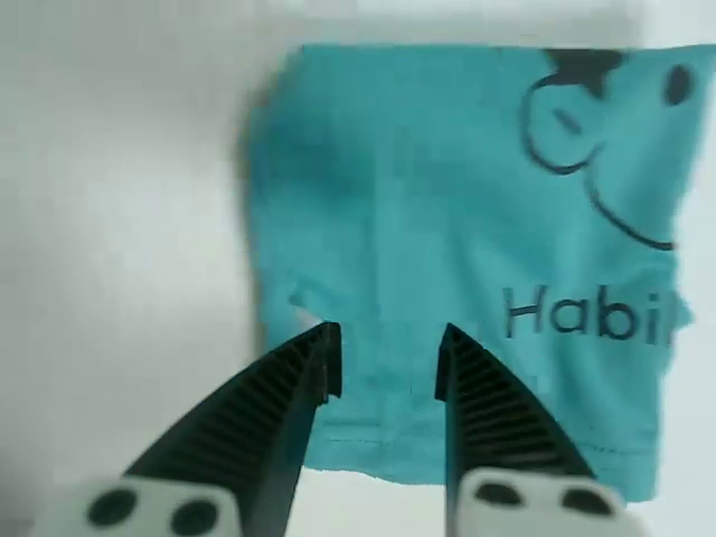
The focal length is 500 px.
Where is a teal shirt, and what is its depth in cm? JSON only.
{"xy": [448, 201], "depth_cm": 15.6}
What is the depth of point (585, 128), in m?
0.144
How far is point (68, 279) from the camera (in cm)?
19.3
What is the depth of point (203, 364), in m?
0.207
